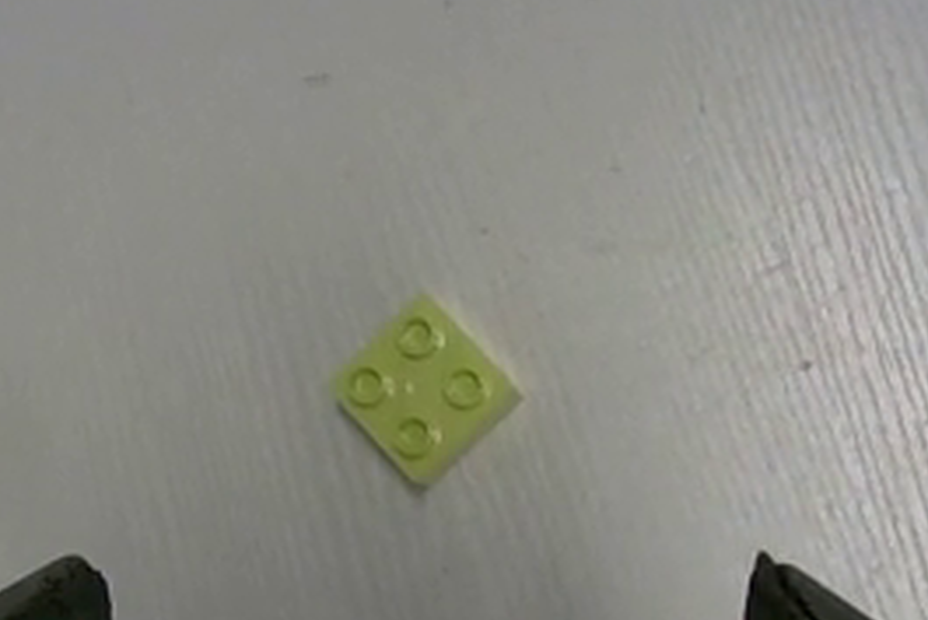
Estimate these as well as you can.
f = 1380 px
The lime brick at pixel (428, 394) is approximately 3.3 centimeters in width.
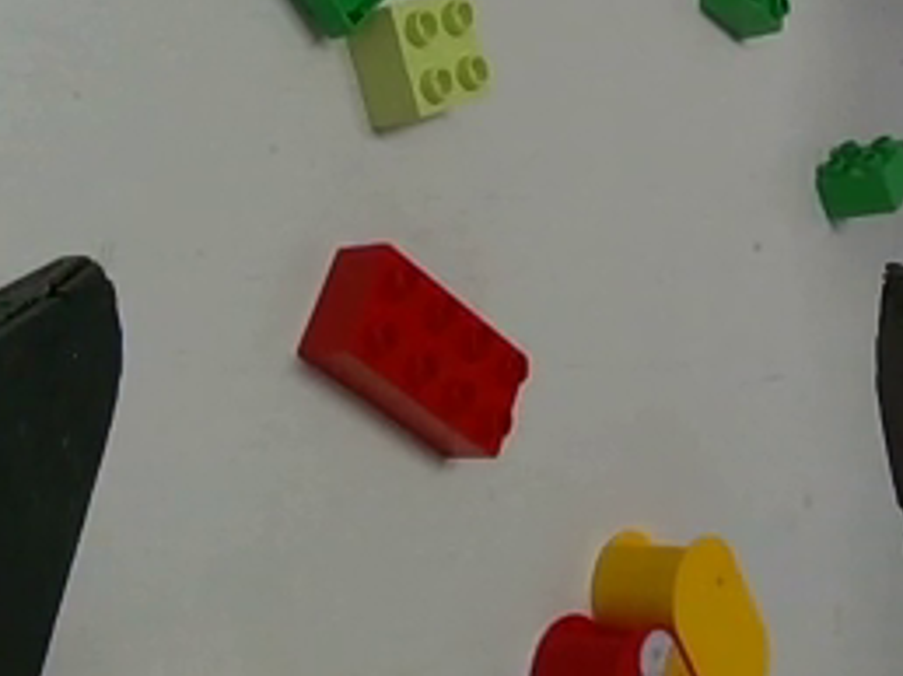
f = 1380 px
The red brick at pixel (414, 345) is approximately 3.5 centimeters in width.
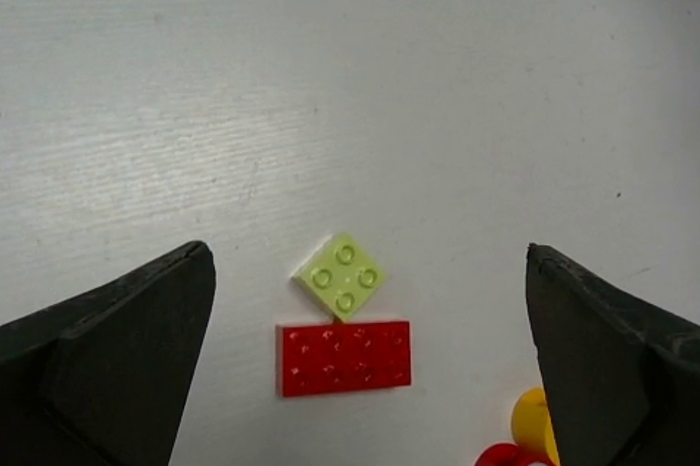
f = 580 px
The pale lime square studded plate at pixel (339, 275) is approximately 3.4 centimeters in width.
